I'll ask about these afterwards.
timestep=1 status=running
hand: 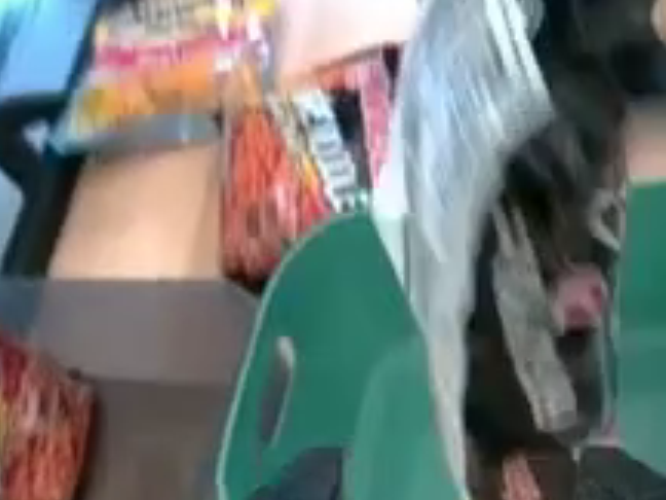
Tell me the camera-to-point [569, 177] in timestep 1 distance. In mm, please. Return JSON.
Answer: {"answer_mm": 157}
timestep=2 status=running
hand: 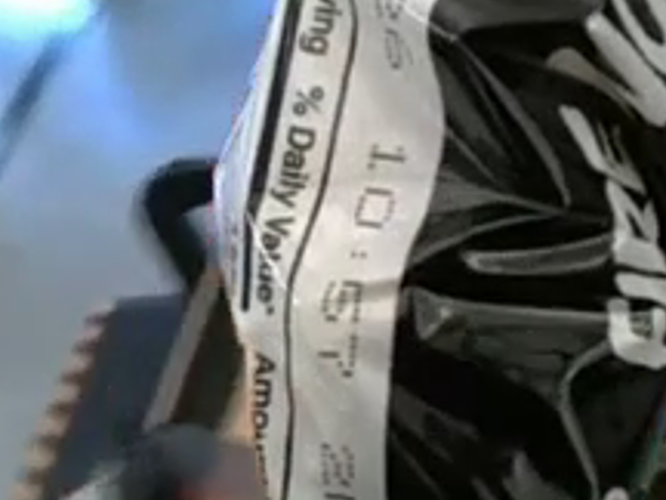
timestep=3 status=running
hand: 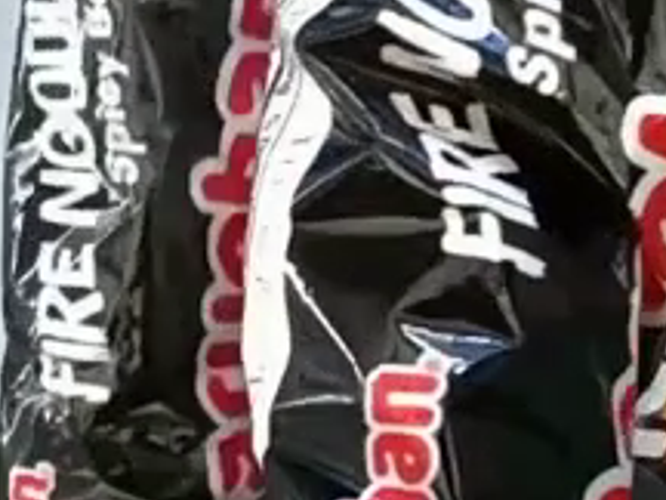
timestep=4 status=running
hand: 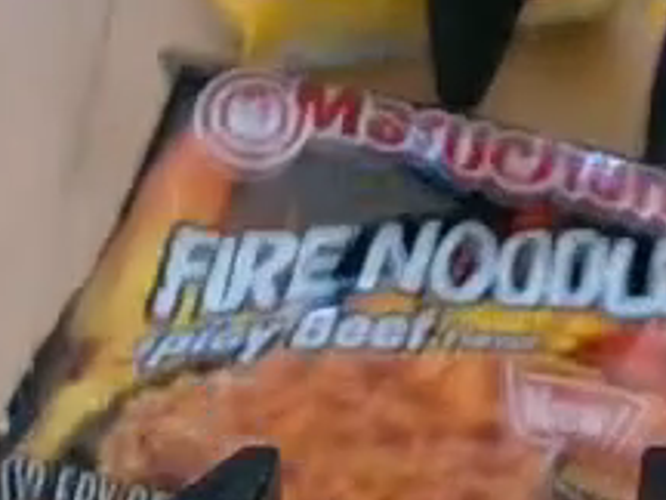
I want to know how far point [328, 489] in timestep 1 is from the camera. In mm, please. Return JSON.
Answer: {"answer_mm": 92}
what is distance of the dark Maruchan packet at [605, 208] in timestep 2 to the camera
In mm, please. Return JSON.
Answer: {"answer_mm": 67}
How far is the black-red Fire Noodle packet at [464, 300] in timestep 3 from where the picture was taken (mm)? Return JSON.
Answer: {"answer_mm": 79}
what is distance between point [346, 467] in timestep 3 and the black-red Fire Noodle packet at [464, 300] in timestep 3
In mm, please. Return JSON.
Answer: {"answer_mm": 16}
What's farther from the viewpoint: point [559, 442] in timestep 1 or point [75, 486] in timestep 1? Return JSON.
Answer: {"answer": "point [75, 486] in timestep 1"}
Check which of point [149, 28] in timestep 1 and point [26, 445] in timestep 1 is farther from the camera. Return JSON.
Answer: {"answer": "point [149, 28] in timestep 1"}
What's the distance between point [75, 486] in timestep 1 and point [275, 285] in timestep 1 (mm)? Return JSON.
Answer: {"answer_mm": 169}
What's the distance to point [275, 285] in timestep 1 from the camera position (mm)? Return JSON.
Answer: {"answer_mm": 398}
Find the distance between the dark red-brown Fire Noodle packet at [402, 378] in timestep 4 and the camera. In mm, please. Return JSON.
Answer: {"answer_mm": 179}
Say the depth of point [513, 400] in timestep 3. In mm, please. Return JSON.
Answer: {"answer_mm": 78}
